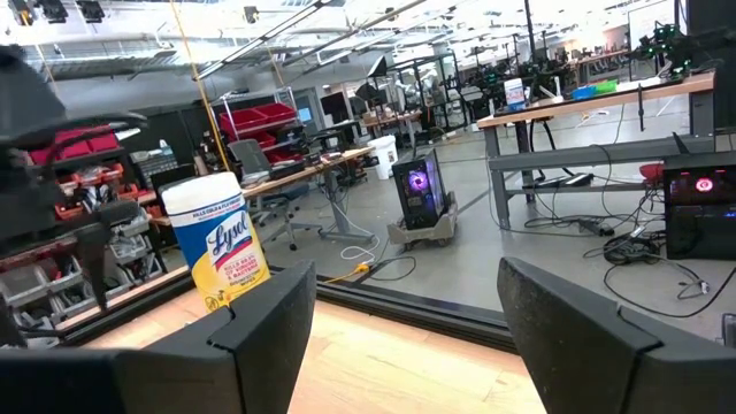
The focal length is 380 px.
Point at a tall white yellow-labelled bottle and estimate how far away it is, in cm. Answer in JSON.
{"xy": [202, 201], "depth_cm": 50.4}
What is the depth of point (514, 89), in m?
2.027
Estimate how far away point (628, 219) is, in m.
2.268
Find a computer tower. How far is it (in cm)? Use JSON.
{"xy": [418, 176], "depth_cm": 250.8}
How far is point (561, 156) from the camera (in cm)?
215.7
